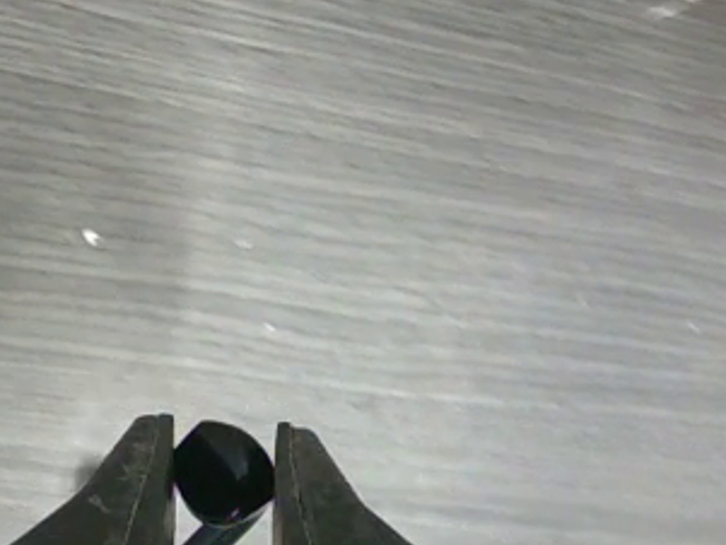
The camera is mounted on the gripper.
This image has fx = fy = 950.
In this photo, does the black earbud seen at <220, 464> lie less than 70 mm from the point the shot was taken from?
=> nope
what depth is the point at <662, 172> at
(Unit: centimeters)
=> About 26 cm.
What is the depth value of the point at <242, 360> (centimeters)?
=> 24 cm from the camera.
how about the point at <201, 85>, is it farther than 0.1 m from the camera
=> yep
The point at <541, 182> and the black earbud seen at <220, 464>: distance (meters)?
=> ~0.14 m
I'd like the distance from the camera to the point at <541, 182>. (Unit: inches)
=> Depth: 10 in.
